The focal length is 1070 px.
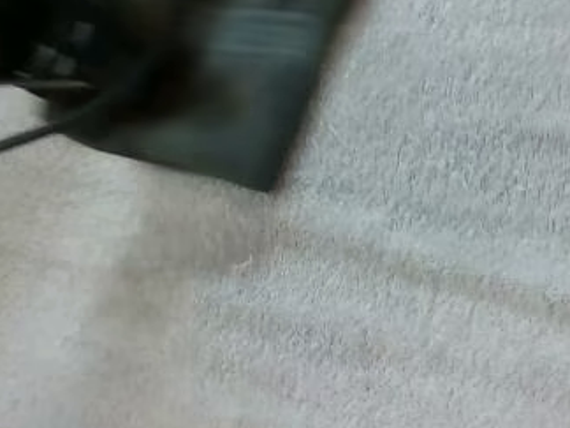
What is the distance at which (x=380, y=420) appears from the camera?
0.46m

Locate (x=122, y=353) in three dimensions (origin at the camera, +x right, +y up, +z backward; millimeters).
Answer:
(-86, -74, -577)

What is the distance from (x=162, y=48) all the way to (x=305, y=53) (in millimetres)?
82

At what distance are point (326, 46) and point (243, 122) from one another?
0.192 feet

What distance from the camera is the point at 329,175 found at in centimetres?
53.0

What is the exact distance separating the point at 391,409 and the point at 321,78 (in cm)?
18.5

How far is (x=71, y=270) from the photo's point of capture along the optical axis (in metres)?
0.63

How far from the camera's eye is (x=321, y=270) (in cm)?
51.1

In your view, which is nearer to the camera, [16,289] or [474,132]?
[474,132]

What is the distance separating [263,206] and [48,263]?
0.524 feet

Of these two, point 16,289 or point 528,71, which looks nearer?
point 528,71

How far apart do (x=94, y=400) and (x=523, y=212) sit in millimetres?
258

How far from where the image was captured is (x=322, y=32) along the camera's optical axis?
561 millimetres

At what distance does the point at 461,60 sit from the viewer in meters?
0.50

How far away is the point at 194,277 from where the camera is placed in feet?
1.85

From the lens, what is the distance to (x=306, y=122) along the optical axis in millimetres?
552

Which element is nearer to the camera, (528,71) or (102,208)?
(528,71)

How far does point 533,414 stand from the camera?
1.364 ft

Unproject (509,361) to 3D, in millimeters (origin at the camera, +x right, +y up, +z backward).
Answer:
(92, -61, -431)

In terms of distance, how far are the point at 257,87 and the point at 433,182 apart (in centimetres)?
12.5

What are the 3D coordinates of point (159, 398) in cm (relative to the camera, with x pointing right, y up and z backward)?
(-6.3, -9.4, -54.7)
